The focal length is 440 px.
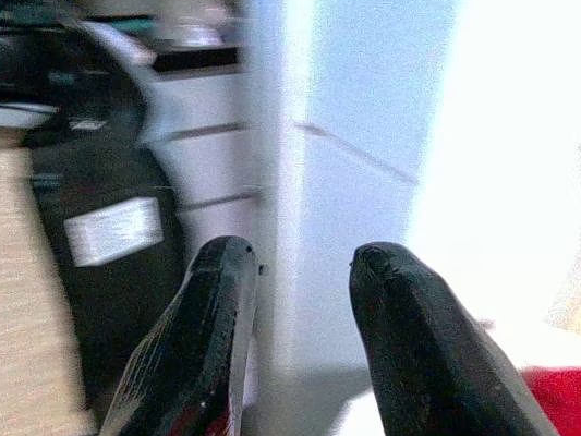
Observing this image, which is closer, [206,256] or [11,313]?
[206,256]

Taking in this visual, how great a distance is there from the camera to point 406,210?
10.73 inches

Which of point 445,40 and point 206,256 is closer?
point 206,256

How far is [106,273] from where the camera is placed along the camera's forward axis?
0.36m

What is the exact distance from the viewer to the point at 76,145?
0.32 meters

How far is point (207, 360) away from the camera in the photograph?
60mm

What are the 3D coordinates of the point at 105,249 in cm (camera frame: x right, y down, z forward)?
(-15.0, 2.5, 34.9)

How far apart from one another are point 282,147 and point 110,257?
6.56 inches

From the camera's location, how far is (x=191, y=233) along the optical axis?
0.40m

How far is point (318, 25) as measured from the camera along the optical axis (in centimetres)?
29.2

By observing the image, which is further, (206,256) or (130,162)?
(130,162)

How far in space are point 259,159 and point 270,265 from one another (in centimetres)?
10.6

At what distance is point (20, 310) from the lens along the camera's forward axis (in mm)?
324

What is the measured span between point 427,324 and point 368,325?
0.069 ft

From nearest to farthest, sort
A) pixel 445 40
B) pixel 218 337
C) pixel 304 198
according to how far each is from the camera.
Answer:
pixel 218 337, pixel 445 40, pixel 304 198

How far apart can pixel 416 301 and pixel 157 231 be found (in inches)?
12.99

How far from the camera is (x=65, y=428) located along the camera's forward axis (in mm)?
391

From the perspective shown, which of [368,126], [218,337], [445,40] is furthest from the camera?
[368,126]

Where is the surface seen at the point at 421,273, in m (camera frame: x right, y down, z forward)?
(0.023, 0.010, 0.079)

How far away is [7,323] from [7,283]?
0.03 metres

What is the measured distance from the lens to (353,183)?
30.9 cm

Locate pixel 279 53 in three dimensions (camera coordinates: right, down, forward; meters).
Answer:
(-0.008, -0.121, 0.322)

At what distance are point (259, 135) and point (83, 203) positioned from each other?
0.15 m
